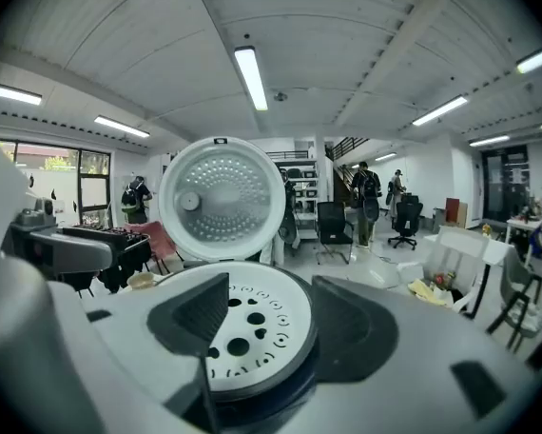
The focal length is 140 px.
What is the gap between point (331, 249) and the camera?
273.2cm

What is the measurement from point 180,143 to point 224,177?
14.570 feet

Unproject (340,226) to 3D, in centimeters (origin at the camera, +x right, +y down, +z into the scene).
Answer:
(118.3, 18.0, 230.6)

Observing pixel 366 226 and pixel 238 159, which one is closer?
pixel 238 159

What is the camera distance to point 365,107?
2135 millimetres

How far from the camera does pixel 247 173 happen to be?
0.980ft

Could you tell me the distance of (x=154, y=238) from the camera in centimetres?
163.2

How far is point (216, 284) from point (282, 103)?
3125 mm

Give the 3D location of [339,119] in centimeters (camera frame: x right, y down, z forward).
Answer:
(161.8, -223.6, 272.8)

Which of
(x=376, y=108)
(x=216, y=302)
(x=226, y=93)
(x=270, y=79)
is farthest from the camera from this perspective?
(x=376, y=108)

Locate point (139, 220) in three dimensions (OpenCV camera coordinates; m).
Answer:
(-2.425, 0.100, 2.091)

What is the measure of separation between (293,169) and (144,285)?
10.052 ft

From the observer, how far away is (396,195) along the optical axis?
138.37 inches

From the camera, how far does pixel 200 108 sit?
2090mm

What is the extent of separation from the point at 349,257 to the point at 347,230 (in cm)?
44.6

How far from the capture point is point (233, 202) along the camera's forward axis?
0.299 meters

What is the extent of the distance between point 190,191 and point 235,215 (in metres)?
0.107

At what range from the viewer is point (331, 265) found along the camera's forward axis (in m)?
2.202

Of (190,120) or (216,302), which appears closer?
(216,302)

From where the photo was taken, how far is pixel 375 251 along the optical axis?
8.005 feet

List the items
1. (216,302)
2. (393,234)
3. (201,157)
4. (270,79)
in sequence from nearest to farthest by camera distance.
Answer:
(216,302), (201,157), (270,79), (393,234)

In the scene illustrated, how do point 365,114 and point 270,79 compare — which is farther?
point 365,114

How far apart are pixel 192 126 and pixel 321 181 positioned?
333.6 cm
